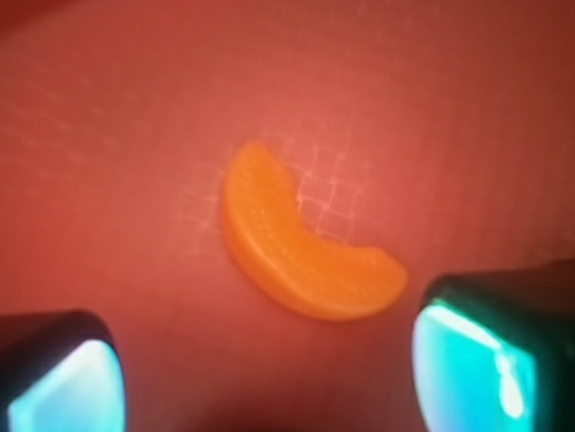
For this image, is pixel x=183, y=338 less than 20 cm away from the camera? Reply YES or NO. YES
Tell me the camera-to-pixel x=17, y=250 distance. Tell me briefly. About 11.5 cm.
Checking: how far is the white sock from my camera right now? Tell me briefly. The camera can't see the white sock from here.
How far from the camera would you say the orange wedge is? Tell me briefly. The orange wedge sits about 10.9 cm away.
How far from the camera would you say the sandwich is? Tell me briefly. I don't see any sandwich in this image.
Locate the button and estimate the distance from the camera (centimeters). I'd need a view that shows the button, and this one doesn't.
